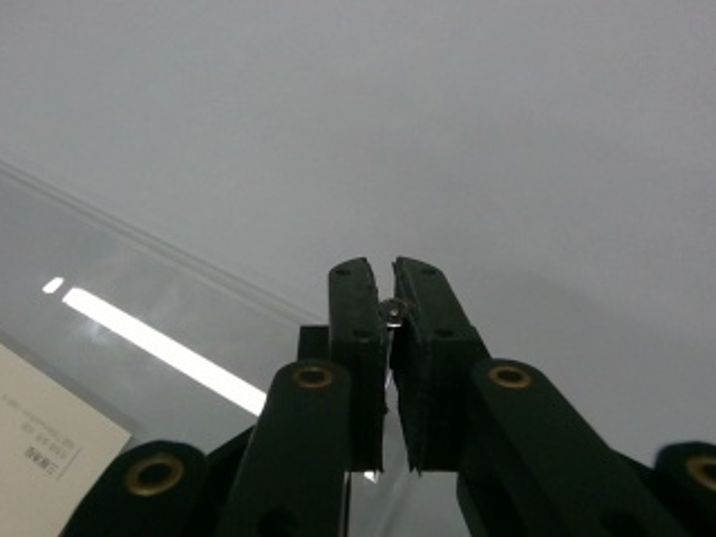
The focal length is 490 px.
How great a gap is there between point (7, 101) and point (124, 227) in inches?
3.51

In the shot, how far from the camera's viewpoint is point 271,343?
5.90 inches

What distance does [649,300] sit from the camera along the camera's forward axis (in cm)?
15.8

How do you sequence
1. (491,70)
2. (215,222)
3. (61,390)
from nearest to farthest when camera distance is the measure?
(61,390) → (215,222) → (491,70)

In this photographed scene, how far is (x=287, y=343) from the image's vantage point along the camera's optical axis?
0.491ft

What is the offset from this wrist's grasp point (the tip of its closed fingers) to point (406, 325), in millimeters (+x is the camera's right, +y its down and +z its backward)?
(4, 4, 23)

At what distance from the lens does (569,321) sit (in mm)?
154

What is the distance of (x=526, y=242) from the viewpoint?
0.547ft

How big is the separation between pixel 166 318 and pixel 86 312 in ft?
0.09

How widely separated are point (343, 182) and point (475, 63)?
0.08m

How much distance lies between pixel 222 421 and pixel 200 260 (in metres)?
0.06

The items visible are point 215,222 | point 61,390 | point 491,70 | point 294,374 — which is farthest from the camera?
point 491,70

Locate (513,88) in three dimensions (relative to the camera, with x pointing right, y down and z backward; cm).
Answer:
(6.3, -7.3, -19.9)

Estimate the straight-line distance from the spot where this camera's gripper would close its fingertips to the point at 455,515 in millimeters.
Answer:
64

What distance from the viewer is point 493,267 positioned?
163 millimetres

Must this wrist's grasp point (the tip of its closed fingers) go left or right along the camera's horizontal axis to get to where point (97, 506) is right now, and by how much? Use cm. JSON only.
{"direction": "left", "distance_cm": 3.2}

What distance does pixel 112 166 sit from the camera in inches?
7.14

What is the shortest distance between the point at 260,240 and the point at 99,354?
62 mm

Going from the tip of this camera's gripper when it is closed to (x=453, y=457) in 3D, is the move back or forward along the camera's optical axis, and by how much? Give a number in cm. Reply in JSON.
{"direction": "back", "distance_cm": 3.2}

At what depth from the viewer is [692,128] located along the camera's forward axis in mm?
190

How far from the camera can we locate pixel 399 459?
0.408 ft

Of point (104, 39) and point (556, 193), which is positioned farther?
point (104, 39)

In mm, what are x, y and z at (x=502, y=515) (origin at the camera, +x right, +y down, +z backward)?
(19, 33, -66)

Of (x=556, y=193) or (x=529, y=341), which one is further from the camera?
(x=556, y=193)

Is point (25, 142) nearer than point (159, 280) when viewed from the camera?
No

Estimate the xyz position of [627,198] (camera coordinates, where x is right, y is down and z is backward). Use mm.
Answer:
(95, -25, -175)

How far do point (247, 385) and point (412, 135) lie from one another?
0.11 metres
